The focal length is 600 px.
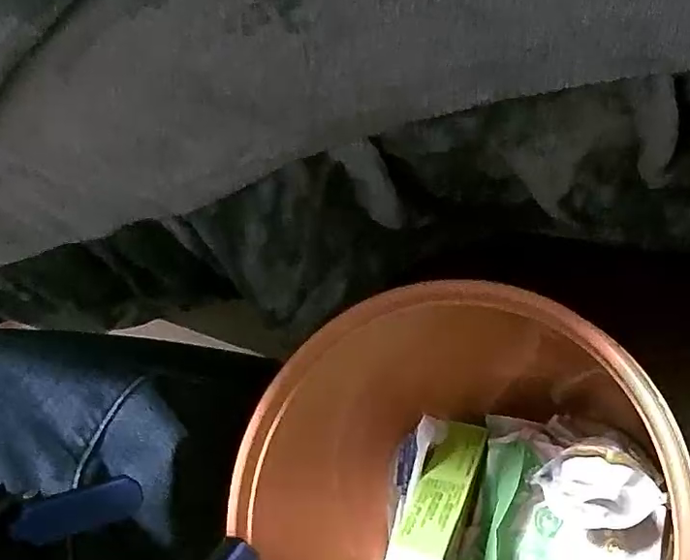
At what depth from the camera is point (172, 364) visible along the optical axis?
366mm

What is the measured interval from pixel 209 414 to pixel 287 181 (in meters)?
0.169

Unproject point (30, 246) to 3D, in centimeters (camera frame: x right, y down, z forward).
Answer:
(-19.4, -2.8, 32.9)

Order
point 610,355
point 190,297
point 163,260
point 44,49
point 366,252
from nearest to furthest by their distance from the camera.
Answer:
point 44,49
point 610,355
point 366,252
point 163,260
point 190,297

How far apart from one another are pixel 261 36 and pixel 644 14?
10.0cm

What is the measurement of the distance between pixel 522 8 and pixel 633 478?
21.7cm

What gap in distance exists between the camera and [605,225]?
23.8 centimetres

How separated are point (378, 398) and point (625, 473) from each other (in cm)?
15.0

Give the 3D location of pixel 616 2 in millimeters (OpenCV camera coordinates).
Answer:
(60, -70, 123)

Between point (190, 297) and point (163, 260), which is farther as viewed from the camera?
point (190, 297)

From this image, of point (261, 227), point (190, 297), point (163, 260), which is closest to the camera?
point (261, 227)

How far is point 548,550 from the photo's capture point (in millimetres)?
377

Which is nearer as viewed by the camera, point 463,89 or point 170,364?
point 463,89

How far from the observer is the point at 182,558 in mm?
309

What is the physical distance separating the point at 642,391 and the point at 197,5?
20.3cm

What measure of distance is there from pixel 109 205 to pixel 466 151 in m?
0.169

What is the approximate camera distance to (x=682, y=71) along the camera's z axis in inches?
5.41

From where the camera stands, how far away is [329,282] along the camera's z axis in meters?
0.305

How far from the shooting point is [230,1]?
5.66 inches

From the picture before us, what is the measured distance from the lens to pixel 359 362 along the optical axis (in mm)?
320

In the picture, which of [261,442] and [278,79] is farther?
[261,442]

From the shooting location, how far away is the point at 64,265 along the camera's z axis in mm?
381

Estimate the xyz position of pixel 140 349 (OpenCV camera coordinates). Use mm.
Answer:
(-135, 40, 372)
